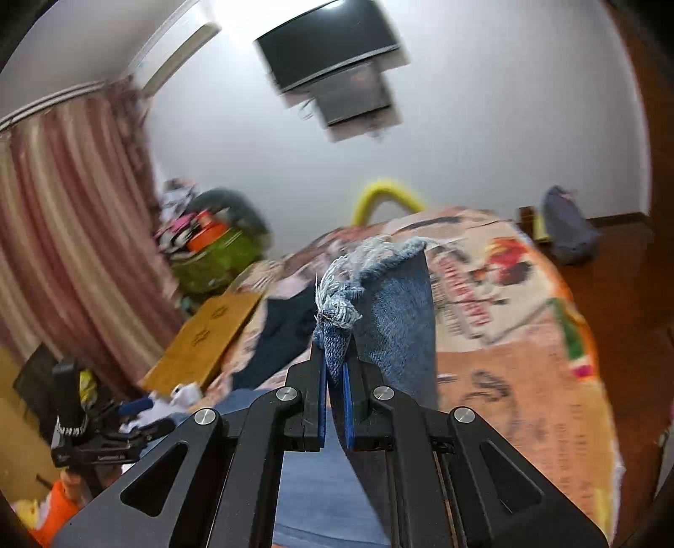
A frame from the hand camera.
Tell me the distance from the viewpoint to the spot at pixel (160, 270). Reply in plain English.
The estimated depth of the spot at pixel (160, 270) from the camera is 171.8 cm.
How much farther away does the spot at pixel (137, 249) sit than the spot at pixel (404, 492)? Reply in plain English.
Relative to the camera, the spot at pixel (137, 249) is deeper than the spot at pixel (404, 492) by 150.7 cm.
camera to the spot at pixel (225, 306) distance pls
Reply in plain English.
The estimated depth of the spot at pixel (225, 306) from the camera is 100.7 cm.
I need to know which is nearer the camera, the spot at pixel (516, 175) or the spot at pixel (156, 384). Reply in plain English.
From the camera's viewpoint, the closer of the spot at pixel (516, 175) and the spot at pixel (156, 384) is the spot at pixel (156, 384).
